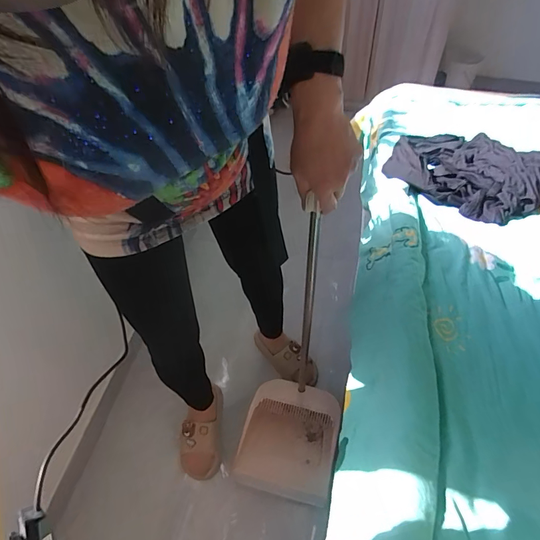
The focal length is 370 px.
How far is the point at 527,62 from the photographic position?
1.170 m

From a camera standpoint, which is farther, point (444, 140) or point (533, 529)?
point (444, 140)

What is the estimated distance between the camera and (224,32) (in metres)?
0.247

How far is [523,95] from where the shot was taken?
3.643 feet

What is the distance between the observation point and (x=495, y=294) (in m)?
0.697

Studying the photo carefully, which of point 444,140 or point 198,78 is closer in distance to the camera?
point 198,78

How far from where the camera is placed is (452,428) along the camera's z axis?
1.755 ft

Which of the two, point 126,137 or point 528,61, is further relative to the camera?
point 528,61

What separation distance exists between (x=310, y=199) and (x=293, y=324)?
2.342 ft

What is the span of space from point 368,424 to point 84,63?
0.563 meters

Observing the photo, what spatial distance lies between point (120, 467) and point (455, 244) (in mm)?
1193

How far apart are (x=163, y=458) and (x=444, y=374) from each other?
1.039 metres

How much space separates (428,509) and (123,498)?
1.051 m

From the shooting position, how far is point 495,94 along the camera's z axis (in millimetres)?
1177

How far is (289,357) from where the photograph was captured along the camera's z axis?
115.7 centimetres

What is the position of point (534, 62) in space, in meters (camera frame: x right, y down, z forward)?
(0.803, -0.622, 1.135)

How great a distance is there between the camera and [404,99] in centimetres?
115.8

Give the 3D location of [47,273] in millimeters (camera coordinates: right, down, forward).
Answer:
(-506, 13, 887)

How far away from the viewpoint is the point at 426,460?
1.604 ft

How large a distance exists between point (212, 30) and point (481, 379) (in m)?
0.618

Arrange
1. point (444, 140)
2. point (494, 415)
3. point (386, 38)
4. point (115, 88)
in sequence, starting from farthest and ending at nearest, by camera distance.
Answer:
point (386, 38) > point (444, 140) > point (494, 415) > point (115, 88)

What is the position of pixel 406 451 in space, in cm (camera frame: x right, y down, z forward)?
(19.0, 25.4, 48.6)

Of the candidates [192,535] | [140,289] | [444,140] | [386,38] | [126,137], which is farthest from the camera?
[386,38]
